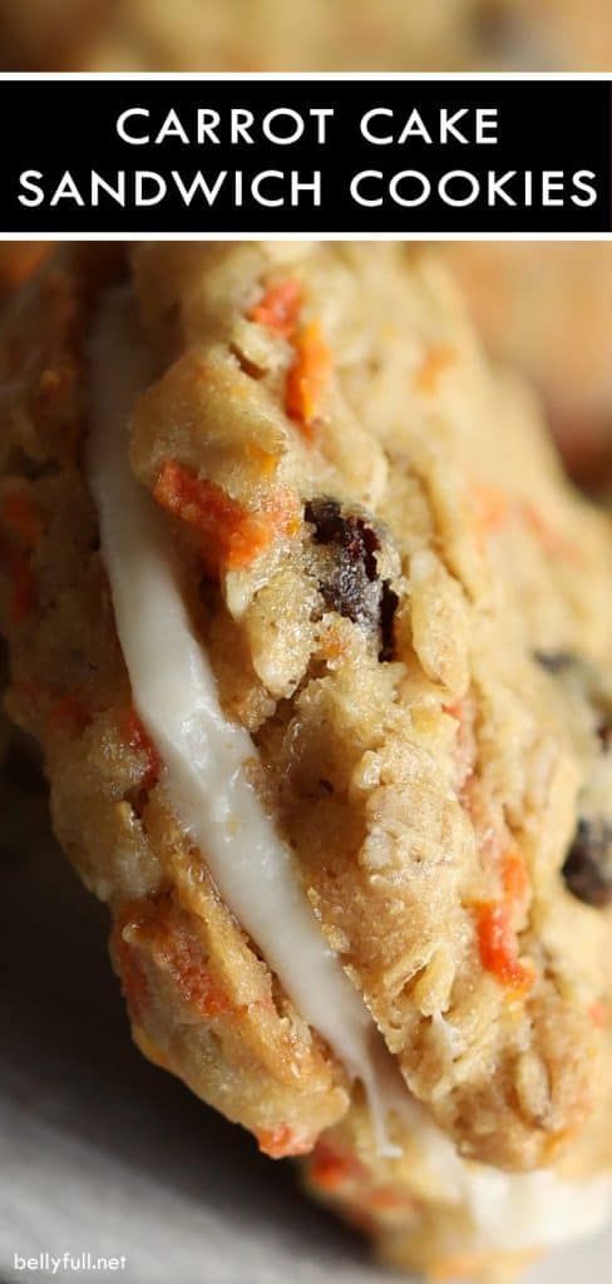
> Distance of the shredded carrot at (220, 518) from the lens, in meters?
0.129 m from the camera.
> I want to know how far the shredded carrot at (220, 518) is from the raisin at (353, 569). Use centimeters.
Around 1.0 cm.
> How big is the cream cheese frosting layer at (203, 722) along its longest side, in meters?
Somewhere around 0.060 m.
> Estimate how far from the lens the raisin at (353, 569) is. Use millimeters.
Estimated at 132 mm.
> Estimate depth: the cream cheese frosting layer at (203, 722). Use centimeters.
The depth is 13.0 cm.
